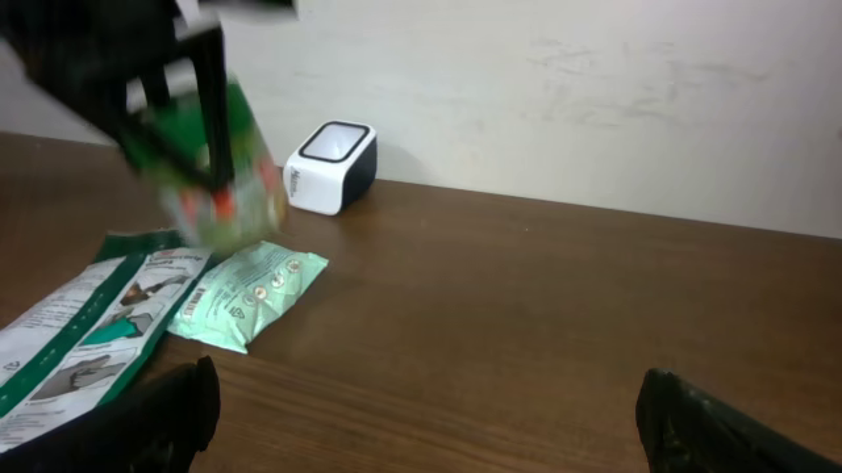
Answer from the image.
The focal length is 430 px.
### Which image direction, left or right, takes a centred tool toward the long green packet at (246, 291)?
left

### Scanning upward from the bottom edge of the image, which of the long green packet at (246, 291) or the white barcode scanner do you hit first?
the long green packet

